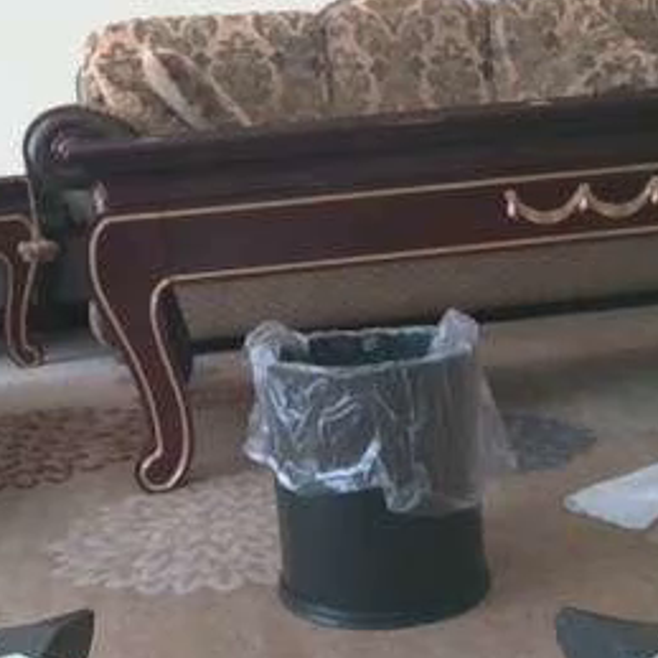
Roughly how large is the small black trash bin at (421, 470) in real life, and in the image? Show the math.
Actual size ≈ 23.4 cm
Endpoints: (280, 480), (508, 464)
Size in the image = √((508 − 280)² + (480 − 464)²) = 229 px
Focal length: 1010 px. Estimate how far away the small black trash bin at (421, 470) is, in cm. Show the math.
Depth = focal length × actual size / size in the image = 1010 × 23.4 / 229 = 103.2 cm
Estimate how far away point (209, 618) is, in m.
1.05
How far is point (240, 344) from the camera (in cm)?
263.8
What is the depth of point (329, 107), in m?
3.08
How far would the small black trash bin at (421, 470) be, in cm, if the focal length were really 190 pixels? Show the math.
Depth = focal length × actual size / size in the image = 190 × 23.4 / 229 = 19.4 cm
